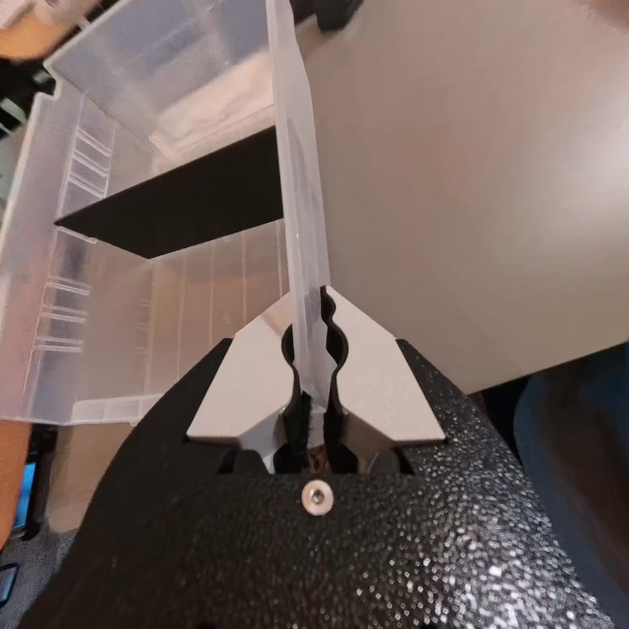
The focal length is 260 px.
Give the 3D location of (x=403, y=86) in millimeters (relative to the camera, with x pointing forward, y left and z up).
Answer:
(291, -98, 251)

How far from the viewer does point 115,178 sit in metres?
0.250

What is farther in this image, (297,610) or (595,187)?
(595,187)

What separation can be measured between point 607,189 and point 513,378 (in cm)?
15.4

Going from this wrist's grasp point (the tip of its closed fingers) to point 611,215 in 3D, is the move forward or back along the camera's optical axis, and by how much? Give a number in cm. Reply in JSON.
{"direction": "forward", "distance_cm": 2.8}

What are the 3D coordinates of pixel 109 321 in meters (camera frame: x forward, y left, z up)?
(0.228, 0.177, -0.006)

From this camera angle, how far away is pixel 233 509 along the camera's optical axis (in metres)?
0.048

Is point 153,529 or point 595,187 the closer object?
point 153,529

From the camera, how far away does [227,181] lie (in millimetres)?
175

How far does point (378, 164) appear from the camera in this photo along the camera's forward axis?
0.263 metres

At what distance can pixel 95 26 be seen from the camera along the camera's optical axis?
0.199 m

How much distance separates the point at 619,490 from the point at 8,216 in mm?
484

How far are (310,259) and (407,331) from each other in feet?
0.346

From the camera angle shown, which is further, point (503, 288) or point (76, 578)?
point (503, 288)

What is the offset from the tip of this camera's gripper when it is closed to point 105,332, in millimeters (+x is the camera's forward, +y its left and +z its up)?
(71, 176, -30)

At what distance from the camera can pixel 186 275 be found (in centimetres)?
24.9

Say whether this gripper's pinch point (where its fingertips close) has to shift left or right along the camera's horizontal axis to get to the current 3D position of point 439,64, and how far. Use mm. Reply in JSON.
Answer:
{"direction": "right", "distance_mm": 135}

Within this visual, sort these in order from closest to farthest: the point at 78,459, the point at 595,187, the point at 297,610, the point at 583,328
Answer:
the point at 297,610, the point at 583,328, the point at 595,187, the point at 78,459

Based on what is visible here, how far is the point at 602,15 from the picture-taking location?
23.9 centimetres

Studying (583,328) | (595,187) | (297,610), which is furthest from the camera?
(595,187)

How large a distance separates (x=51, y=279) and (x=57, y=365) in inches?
2.48

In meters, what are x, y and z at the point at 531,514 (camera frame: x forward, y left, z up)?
(0.051, -0.042, -0.039)

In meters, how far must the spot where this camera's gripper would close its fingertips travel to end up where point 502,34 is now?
0.354

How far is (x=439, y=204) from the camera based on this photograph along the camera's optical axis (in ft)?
0.741

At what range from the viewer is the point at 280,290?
21.1cm

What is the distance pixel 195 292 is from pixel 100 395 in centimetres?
10.9

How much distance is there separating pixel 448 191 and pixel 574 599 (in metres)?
0.251
